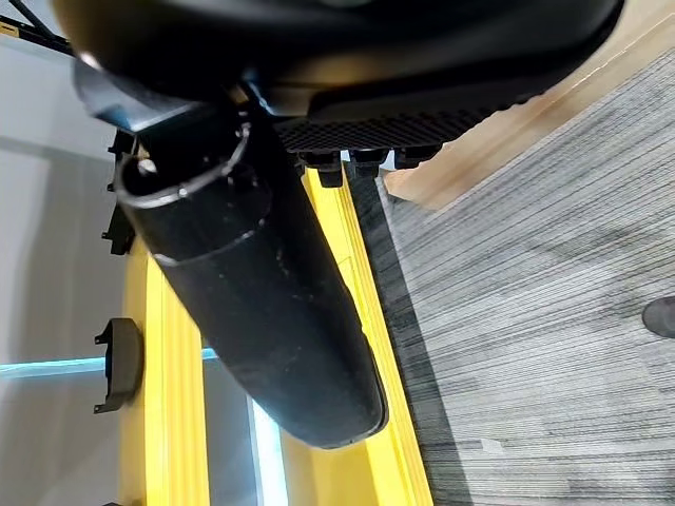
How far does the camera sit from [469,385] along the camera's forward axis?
2.367 feet

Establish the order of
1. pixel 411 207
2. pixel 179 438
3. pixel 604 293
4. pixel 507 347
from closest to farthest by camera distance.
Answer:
pixel 179 438
pixel 604 293
pixel 507 347
pixel 411 207

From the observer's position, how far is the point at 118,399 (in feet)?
1.677

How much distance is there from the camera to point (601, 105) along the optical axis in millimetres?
568

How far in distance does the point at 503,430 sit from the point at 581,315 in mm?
281

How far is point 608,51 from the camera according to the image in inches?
18.18

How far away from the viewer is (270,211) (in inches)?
2.61

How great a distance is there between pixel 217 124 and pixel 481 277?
0.764 meters

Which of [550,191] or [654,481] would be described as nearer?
[654,481]

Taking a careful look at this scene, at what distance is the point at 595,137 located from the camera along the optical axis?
23.19 inches

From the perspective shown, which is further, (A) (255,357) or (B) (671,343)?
(B) (671,343)

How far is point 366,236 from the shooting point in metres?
1.039

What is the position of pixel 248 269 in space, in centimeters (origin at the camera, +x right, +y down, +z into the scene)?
(-1.9, 0.1, 6.8)

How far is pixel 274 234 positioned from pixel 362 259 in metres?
0.716

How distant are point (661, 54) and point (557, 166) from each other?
0.214m

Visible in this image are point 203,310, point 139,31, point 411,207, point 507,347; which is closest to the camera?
point 139,31

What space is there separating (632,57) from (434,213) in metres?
0.454

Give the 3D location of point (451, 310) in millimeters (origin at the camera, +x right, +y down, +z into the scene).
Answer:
(280, 116, 777)

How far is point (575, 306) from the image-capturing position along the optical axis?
58.7 cm

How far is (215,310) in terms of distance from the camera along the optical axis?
0.241 feet

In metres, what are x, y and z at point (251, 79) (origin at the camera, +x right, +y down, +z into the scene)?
(-0.014, -0.029, 0.051)

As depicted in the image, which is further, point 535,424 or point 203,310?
point 535,424

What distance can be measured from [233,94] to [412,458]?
2.333 feet
